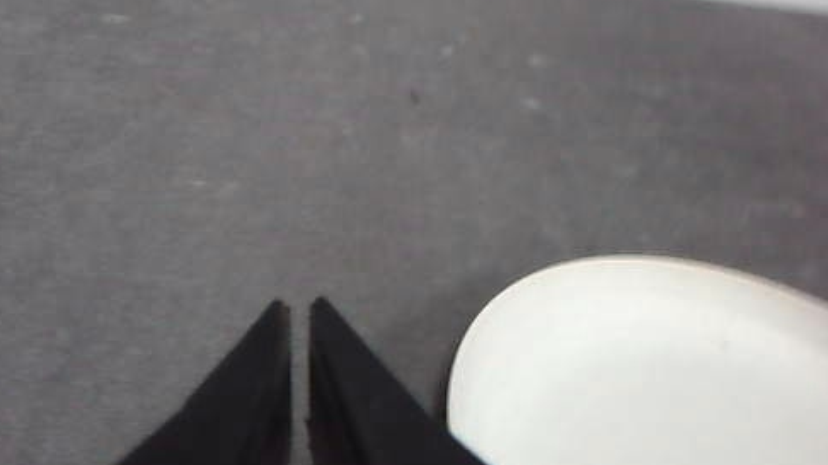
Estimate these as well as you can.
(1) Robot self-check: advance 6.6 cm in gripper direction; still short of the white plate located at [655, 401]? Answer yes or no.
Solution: yes
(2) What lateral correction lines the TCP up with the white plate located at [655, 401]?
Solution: right 13.2 cm
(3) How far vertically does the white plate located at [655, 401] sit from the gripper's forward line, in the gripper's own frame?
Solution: down 12.5 cm
